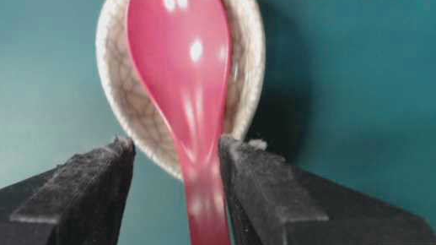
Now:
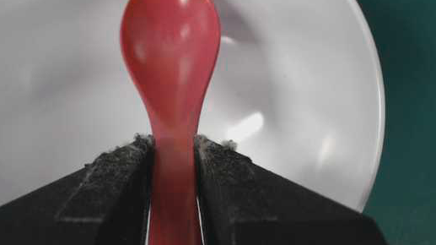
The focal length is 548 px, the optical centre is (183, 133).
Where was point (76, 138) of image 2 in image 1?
out of view
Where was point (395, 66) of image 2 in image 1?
out of view
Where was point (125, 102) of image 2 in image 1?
out of view
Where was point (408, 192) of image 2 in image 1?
out of view
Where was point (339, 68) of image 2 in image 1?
out of view
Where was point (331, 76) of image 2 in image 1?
out of view
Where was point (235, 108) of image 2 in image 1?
out of view
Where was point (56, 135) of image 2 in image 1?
out of view
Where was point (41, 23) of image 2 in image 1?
out of view
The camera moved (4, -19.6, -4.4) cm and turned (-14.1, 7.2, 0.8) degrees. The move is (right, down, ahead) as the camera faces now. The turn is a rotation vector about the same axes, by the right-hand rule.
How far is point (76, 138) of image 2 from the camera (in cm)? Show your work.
Same point in image 1: out of view, so can't triangulate
Depth by eye ≈ 23.7 cm
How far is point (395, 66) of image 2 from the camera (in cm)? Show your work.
Same point in image 1: out of view, so can't triangulate
Depth by eye ≈ 24.3 cm
